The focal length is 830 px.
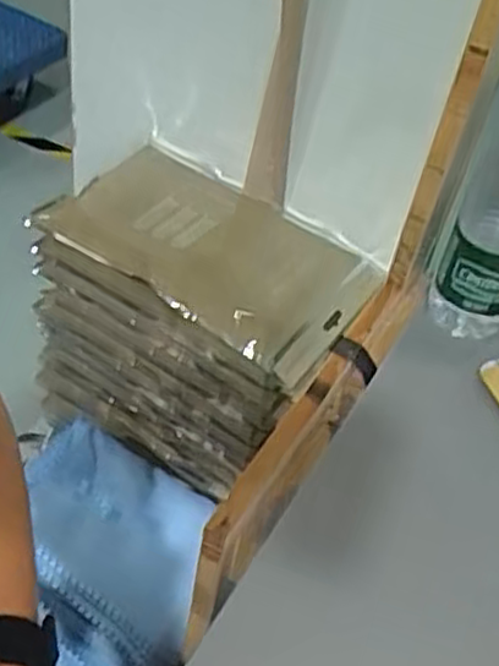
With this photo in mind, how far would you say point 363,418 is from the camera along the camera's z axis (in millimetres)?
578

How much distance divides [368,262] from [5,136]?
136.3 centimetres

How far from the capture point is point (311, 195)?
0.756 m

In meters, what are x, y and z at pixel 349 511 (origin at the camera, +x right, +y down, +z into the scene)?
(0.063, 0.114, 0.527)

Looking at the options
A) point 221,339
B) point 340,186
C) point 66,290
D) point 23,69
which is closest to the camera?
point 221,339

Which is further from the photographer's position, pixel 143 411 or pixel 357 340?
pixel 143 411

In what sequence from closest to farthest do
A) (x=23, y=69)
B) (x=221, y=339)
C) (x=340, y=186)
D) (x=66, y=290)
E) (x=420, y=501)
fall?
(x=420, y=501)
(x=221, y=339)
(x=66, y=290)
(x=340, y=186)
(x=23, y=69)

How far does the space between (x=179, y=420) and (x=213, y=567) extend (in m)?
0.199

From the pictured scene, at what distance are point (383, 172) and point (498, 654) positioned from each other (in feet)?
1.248

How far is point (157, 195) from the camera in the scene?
0.683 m

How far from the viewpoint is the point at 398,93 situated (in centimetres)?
62.4

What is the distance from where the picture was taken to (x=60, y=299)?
669 millimetres

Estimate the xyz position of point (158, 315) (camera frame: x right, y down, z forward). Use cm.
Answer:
(-6.8, -1.3, 61.7)

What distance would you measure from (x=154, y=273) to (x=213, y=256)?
4.8 centimetres

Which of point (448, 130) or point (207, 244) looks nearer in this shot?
point (448, 130)

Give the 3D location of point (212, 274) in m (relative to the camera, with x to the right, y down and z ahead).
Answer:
(-0.028, -0.041, 0.611)

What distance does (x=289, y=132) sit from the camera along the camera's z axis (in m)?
0.700

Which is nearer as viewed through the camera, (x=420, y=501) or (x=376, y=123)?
(x=420, y=501)

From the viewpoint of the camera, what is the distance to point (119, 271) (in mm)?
614

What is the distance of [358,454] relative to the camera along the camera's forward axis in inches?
22.08

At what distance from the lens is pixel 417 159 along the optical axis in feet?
2.126

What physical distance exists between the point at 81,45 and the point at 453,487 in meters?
0.480

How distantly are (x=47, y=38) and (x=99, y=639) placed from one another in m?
1.590
